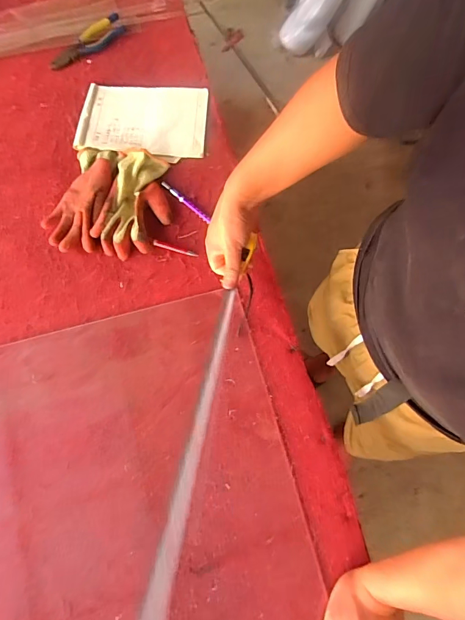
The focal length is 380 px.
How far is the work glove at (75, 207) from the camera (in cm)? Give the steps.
Edge pixels: (92, 149), (64, 251)
Actual span ~ 20.6 cm
Span in the image = sqrt((92 - 64)**2 + (251 - 149)**2) = 106 px
Distance = focal length * actual span / span in the image = 380 * 20.6 / 106 = 73.8 cm
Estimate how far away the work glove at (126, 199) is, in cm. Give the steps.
Edge pixels: (159, 159), (119, 259)
Actual span ~ 20.9 cm
Span in the image = sqrt((159 - 119)**2 + (259 - 159)**2) = 108 px
Distance = focal length * actual span / span in the image = 380 * 20.9 / 108 = 73.5 cm
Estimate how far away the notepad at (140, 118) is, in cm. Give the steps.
Edge pixels: (78, 121), (206, 126)
Actual span ~ 26.9 cm
Span in the image = sqrt((206 - 78)**2 + (126 - 121)**2) = 128 px
Distance = focal length * actual span / span in the image = 380 * 26.9 / 128 = 79.9 cm
